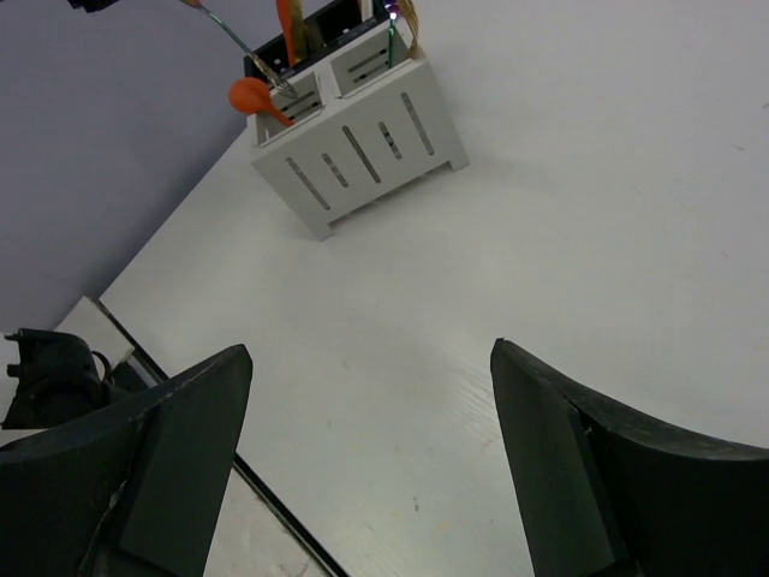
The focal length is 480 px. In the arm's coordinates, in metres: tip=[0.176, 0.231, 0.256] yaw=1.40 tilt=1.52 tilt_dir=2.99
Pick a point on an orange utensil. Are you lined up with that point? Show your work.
Orange utensil: pixel (249, 93)
Where the gripper would land if lowered vertically: (526, 505)
Gap right in the image ≈ -0.173 m
Gap up in the image ≈ 0.369 m
Image right, in the arm's axes = (cos(yaw), sin(yaw)) = (cos(1.40), sin(1.40)) = (0.170, 0.985)
Image up, in the arm's axes = (-sin(yaw), cos(yaw)) = (-0.985, 0.170)
Move = gap right · image right + gap up · image up = -0.173 · (0.170, 0.985) + 0.369 · (-0.985, 0.170) = (-0.393, -0.108) m
Target = tip + move = (0.176, 0.231) + (-0.393, -0.108) = (-0.217, 0.123) m
Length of the move = √((-0.393)² + (-0.108)²) = 0.408 m
Lined up (within 0.02 m)? 0.408 ≥ 0.02, so no
